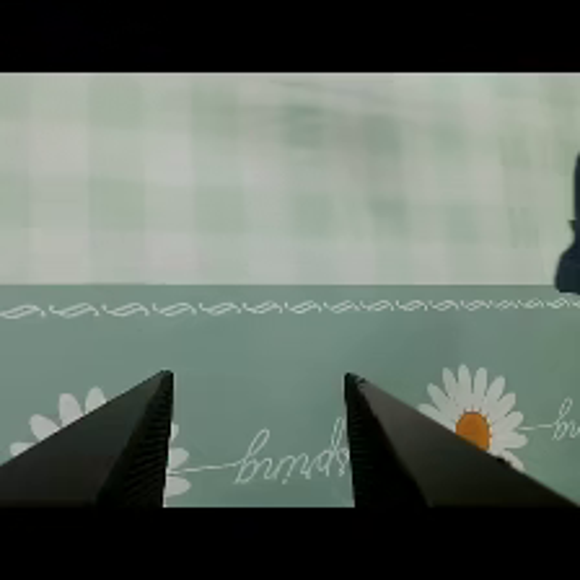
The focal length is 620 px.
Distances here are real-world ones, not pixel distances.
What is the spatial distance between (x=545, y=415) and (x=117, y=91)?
1.507 ft

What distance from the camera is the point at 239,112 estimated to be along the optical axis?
498 mm

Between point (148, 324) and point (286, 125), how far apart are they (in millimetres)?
204

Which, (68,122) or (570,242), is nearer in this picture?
(68,122)

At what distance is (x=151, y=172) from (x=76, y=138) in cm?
5.7

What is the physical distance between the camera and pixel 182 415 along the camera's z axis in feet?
1.421

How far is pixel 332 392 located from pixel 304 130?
0.712 ft

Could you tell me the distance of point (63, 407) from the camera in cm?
40.3

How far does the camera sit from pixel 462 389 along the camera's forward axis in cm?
53.5

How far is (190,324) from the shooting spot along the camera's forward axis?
44.8 centimetres

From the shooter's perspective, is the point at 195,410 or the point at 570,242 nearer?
the point at 195,410

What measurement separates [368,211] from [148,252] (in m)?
0.195

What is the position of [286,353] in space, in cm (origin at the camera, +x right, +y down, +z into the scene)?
(1.2, 4.1, 47.5)

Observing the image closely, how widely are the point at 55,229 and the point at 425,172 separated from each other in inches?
12.85

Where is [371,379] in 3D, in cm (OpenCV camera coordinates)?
(8.1, 6.4, 50.0)

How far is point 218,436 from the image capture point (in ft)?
1.446

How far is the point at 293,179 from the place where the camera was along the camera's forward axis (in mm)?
507

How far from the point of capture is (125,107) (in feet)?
1.510

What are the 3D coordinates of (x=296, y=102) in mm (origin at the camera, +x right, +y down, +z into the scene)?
(22, -166, 521)

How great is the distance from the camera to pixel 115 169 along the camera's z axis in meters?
0.448
